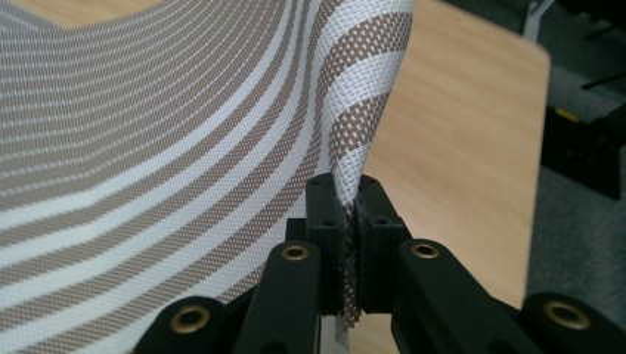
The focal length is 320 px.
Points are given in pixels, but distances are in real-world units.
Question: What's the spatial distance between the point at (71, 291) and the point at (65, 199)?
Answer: ~5.7 centimeters

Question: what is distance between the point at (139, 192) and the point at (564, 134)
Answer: ~149.4 centimeters

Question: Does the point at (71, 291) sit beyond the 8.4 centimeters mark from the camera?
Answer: yes

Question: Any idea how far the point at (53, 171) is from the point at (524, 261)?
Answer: ~32.5 centimeters

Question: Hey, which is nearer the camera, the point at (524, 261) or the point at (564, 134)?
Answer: the point at (524, 261)

